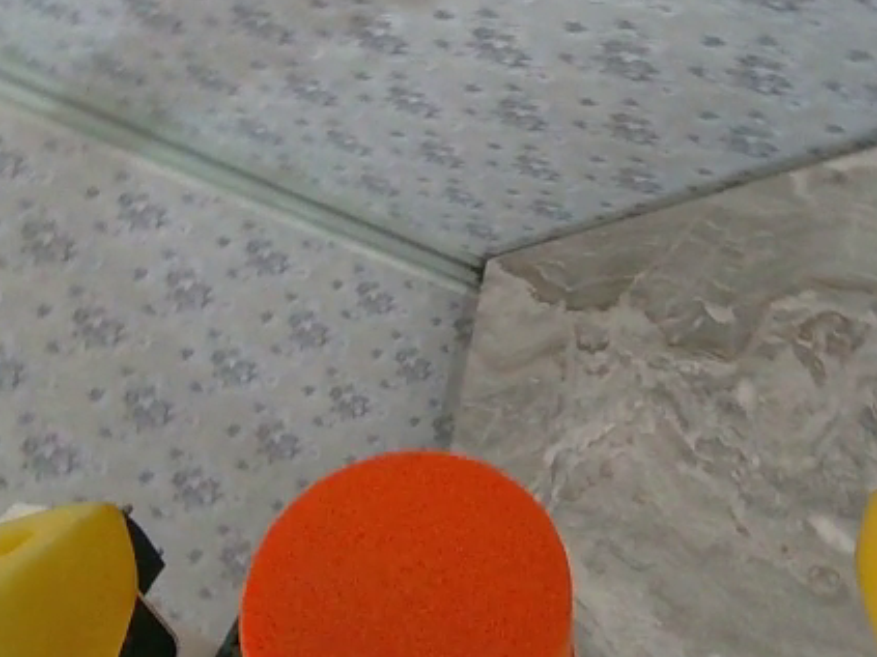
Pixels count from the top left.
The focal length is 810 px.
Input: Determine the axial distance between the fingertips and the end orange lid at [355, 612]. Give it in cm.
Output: About 1.8 centimetres.
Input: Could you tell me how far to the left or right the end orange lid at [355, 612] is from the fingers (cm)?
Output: 2.1 centimetres left.
